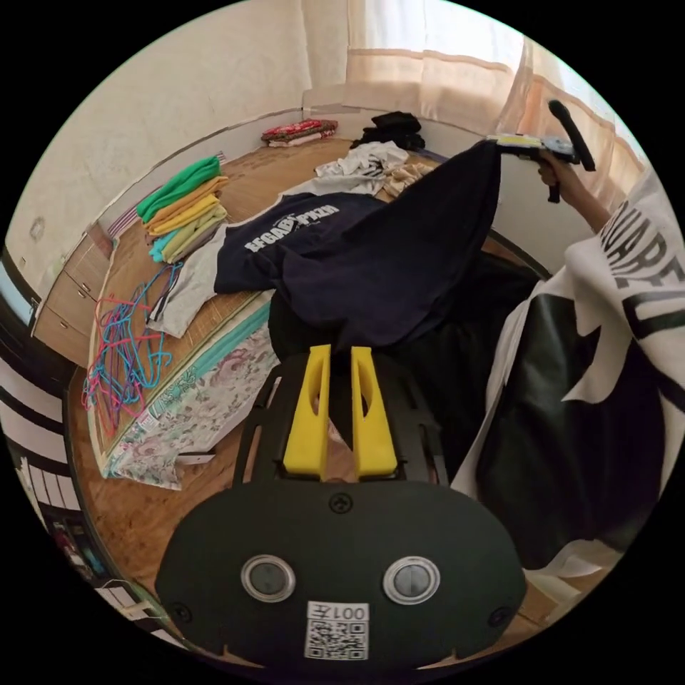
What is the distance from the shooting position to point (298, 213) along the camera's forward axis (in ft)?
1.671

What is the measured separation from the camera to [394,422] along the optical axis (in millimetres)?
76

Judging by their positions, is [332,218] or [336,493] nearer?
[336,493]

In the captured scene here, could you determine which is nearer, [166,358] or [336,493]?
[336,493]

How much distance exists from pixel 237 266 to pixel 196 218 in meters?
0.313

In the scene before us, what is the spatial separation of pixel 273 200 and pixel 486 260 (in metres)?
0.721

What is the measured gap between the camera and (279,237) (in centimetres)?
46.0

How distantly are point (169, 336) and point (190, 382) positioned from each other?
0.132 metres

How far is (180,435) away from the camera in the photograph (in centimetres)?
38.8

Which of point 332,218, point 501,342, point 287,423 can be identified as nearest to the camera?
point 287,423

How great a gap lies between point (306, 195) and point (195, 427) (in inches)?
30.82

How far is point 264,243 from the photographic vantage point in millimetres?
451

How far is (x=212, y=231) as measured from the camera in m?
0.508

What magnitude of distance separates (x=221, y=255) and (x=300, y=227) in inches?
8.66

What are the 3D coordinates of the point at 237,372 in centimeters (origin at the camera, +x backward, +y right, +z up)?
(-43.7, -25.9, -6.2)

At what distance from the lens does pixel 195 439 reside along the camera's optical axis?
1.466 feet

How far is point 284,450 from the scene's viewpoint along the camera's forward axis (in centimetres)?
6.6

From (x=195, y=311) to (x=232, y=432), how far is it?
0.655m

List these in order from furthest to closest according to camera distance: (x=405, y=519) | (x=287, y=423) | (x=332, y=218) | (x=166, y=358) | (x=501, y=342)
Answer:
(x=332, y=218) > (x=166, y=358) > (x=501, y=342) > (x=287, y=423) > (x=405, y=519)

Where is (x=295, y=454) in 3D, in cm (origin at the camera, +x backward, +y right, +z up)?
(-6.4, -1.8, -3.9)

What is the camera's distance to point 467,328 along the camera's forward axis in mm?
218

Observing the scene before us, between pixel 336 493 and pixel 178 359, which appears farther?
pixel 178 359

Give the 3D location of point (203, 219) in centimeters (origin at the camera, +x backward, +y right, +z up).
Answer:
(-45.9, -45.2, 40.1)
